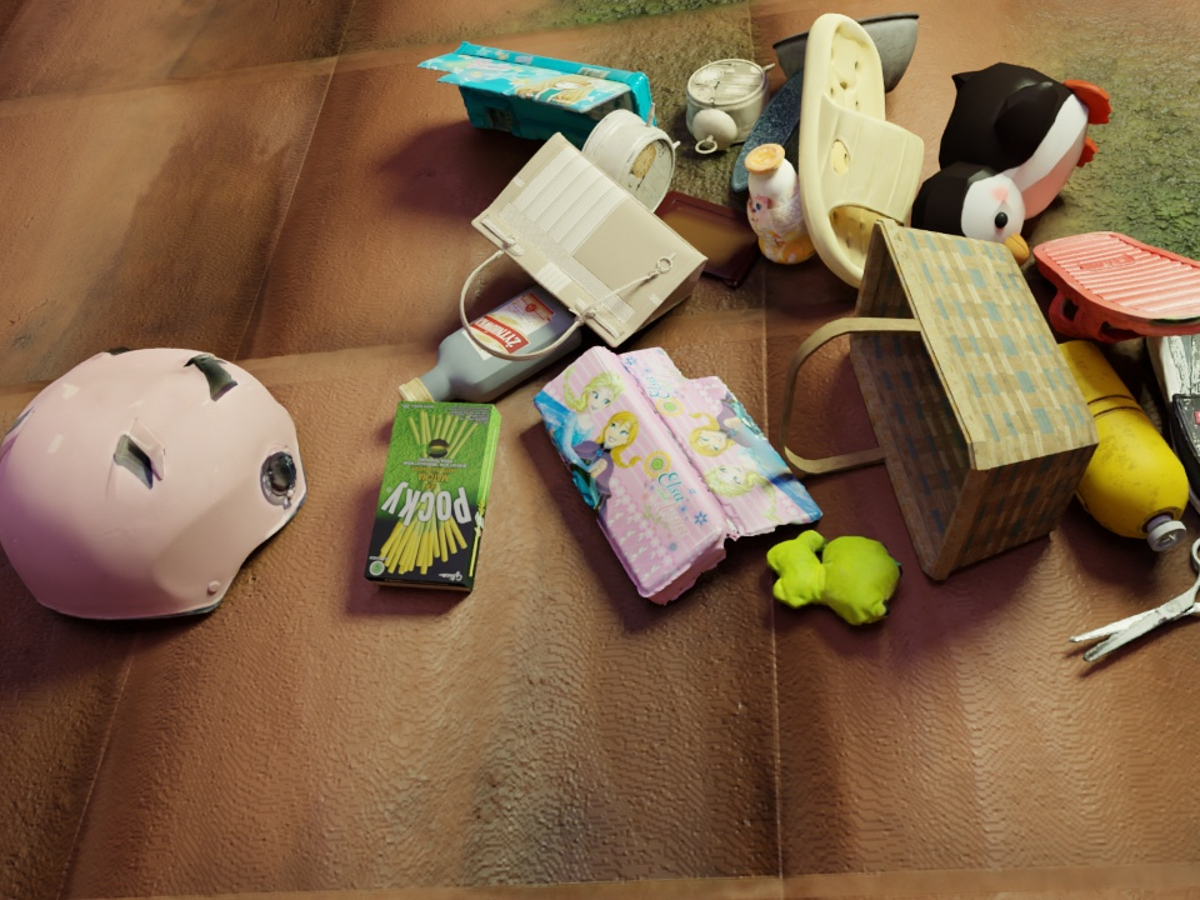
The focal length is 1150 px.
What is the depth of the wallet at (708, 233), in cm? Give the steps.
Edge pixels: (670, 191), (742, 282)
Physical span ~ 11.0 cm
Apparent span = sqrt((742 - 670)**2 + (282 - 191)**2) = 116 px
Depth = focal length * physical span / apparent span = 1150 * 11.0 / 116 = 109.1 cm
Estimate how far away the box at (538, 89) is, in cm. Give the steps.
Edge pixels: (418, 65), (652, 106)
Physical span ~ 23.9 cm
Apparent span = sqrt((652 - 418)**2 + (106 - 65)**2) = 238 px
Depth = focal length * physical span / apparent span = 1150 * 23.9 / 238 = 115.5 cm
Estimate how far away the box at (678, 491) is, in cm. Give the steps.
Edge pixels: (592, 347), (716, 565)
Physical span ~ 19.8 cm
Apparent span = sqrt((716 - 592)**2 + (565 - 347)**2) = 251 px
Depth = focal length * physical span / apparent span = 1150 * 19.8 / 251 = 90.7 cm
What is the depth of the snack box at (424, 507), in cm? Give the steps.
Edge pixels: (450, 402), (417, 587)
Physical span ~ 14.9 cm
Apparent span = sqrt((450 - 417)**2 + (587 - 402)**2) = 188 px
Depth = focal length * physical span / apparent span = 1150 * 14.9 / 188 = 91.1 cm
